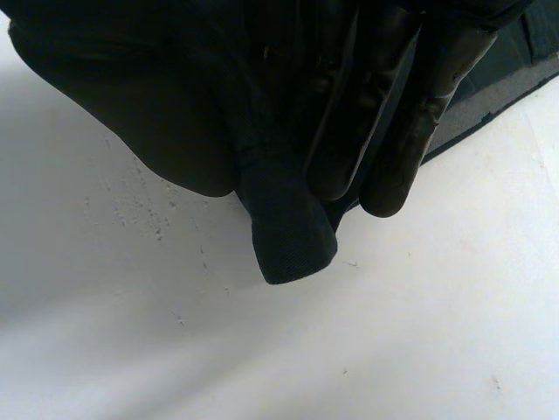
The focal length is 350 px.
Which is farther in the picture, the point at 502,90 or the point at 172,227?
the point at 502,90

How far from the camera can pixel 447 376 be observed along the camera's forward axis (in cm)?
16.8

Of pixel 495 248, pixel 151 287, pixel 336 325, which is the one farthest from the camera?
pixel 495 248

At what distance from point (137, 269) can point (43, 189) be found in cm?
4.0

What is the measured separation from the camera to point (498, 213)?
7.82 inches

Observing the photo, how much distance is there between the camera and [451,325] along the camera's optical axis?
0.568 ft

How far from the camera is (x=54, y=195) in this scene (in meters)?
0.114

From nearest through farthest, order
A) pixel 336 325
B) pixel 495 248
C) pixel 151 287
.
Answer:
pixel 151 287, pixel 336 325, pixel 495 248

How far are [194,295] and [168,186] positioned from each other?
1.62 inches

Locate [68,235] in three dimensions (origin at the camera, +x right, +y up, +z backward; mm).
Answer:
(-69, -10, -114)

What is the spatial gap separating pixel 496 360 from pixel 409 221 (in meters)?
0.092

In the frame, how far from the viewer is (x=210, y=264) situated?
13.0 cm

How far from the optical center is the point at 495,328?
0.610 ft

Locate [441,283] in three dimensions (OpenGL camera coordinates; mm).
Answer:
(84, -39, -174)

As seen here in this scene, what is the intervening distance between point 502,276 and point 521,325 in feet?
0.101

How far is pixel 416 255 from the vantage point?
17.0cm

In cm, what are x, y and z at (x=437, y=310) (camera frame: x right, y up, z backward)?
(8.0, -5.1, -17.1)

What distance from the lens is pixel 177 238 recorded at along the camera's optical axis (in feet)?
0.417

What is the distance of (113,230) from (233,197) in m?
0.045

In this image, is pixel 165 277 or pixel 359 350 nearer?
pixel 165 277

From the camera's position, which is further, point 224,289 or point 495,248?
point 495,248

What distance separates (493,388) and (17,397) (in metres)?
0.210

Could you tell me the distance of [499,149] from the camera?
20.7 centimetres
